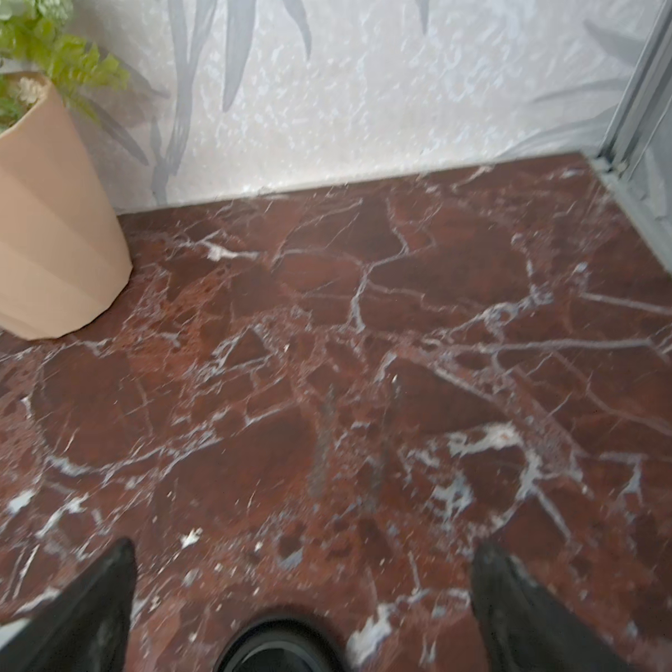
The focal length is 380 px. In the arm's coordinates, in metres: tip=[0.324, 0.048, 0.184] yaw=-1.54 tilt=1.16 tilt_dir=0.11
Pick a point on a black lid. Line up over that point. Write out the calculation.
Black lid: pixel (278, 642)
Spot straight below the gripper: (355, 622)
Error right in the image ≈ -0.045 m
Error up in the image ≈ -0.011 m
Image right, in the arm's axes = (cos(yaw), sin(yaw)) = (cos(-1.54), sin(-1.54)) = (0.031, -1.000)
Image up, in the arm's axes = (-sin(yaw), cos(yaw)) = (1.000, 0.031)
Move = error right · image right + error up · image up = -0.045 · (0.031, -1.000) + (-0.011) · (1.000, 0.031) = (-0.012, 0.045) m
New position = tip + move = (0.324, 0.048) + (-0.012, 0.045) = (0.312, 0.093) m
Length of the move = √((-0.012)² + 0.045²) = 0.047 m
Lined up before moving (within 0.02 m)? 0.047 ≥ 0.02, so no
